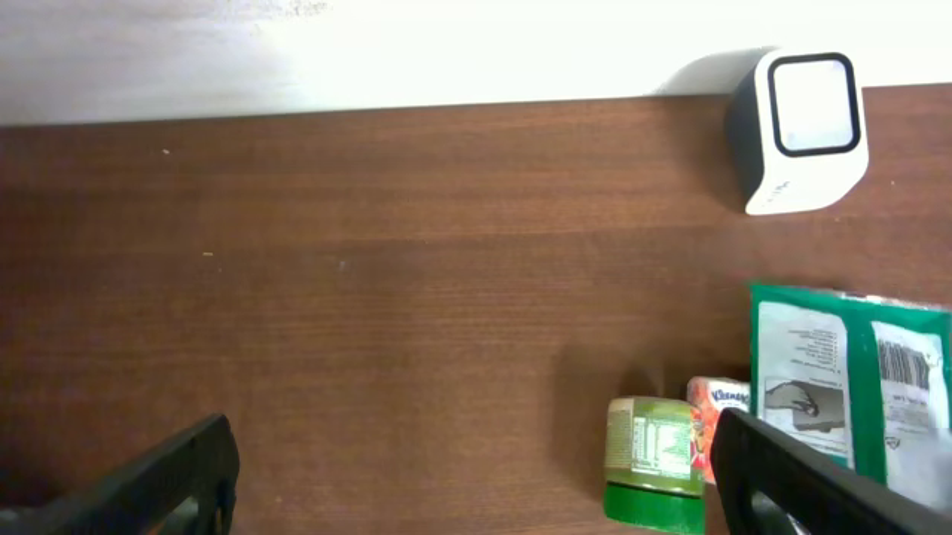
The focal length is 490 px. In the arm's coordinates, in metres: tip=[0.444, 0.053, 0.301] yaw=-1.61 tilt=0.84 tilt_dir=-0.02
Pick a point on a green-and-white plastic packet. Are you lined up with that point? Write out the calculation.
Green-and-white plastic packet: at (851, 351)
Spot straight below the gripper: (484, 455)
Offset right in the picture ~ 0.278 m
Offset up in the picture ~ 0.073 m
Picture right, in the arm's axes = (cos(yaw), sin(yaw)) = (cos(-1.61), sin(-1.61)) = (-0.039, -0.999)
Picture up, in the arm's axes = (-sin(yaw), cos(yaw)) = (0.999, -0.039)
Move = offset right * picture right + offset up * picture up = 0.278 * (-0.039, -0.999) + 0.073 * (0.999, -0.039) = (0.062, -0.281) m
Target = tip + move = (0.444, 0.053) + (0.062, -0.281) = (0.506, -0.228) m
Distance to move = sqrt(0.062**2 + (-0.281)**2) = 0.288 m
Lined up (within 0.02 m)? 0.288 >= 0.02, so no
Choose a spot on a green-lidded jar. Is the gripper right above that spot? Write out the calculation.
Green-lidded jar: at (652, 474)
Spot straight below the gripper: (484, 455)
Offset right in the picture ~ 0.112 m
Offset up in the picture ~ -0.013 m
Picture right, in the arm's axes = (cos(yaw), sin(yaw)) = (cos(-1.61), sin(-1.61)) = (-0.039, -0.999)
Picture up, in the arm's axes = (-sin(yaw), cos(yaw)) = (0.999, -0.039)
Move = offset right * picture right + offset up * picture up = 0.112 * (-0.039, -0.999) + (-0.013) * (0.999, -0.039) = (-0.017, -0.111) m
Target = tip + move = (0.444, 0.053) + (-0.017, -0.111) = (0.427, -0.058) m
Distance to move = sqrt((-0.017)**2 + (-0.111)**2) = 0.112 m
Lined up (within 0.02 m)? 0.112 >= 0.02, so no
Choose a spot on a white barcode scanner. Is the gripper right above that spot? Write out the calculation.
White barcode scanner: at (795, 124)
Spot straight below the gripper: (484, 455)
Offset right in the picture ~ 0.260 m
Offset up in the picture ~ 0.257 m
Picture right, in the arm's axes = (cos(yaw), sin(yaw)) = (cos(-1.61), sin(-1.61)) = (-0.039, -0.999)
Picture up, in the arm's axes = (-sin(yaw), cos(yaw)) = (0.999, -0.039)
Move = offset right * picture right + offset up * picture up = 0.260 * (-0.039, -0.999) + 0.257 * (0.999, -0.039) = (0.247, -0.270) m
Target = tip + move = (0.444, 0.053) + (0.247, -0.270) = (0.691, -0.217) m
Distance to move = sqrt(0.247**2 + (-0.270)**2) = 0.366 m
Lined up (within 0.02 m)? 0.366 >= 0.02, so no
